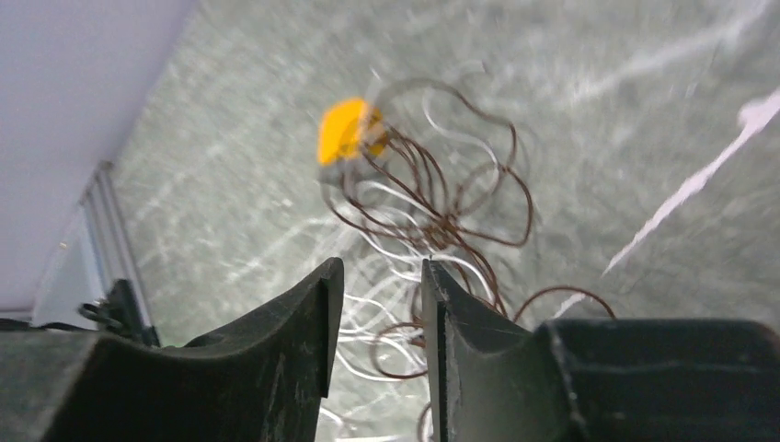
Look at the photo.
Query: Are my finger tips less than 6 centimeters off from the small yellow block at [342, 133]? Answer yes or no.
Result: no
